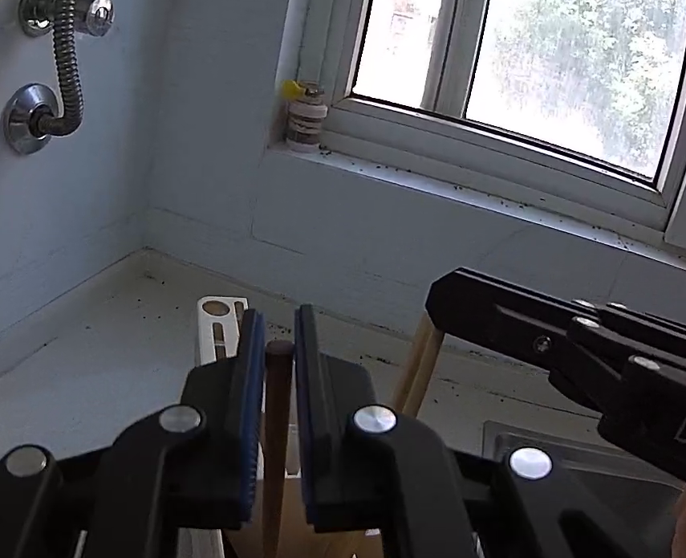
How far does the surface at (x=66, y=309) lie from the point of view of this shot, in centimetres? 49.7
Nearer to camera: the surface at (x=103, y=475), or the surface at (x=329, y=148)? surface at (x=103, y=475)
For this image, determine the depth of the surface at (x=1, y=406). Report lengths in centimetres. 37.2
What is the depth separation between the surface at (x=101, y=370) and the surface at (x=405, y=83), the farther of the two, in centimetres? 12.2
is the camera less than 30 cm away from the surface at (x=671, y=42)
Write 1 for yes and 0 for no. 0
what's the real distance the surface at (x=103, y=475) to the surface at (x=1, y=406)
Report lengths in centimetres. 42.5
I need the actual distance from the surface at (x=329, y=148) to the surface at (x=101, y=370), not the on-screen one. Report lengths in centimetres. 37.2
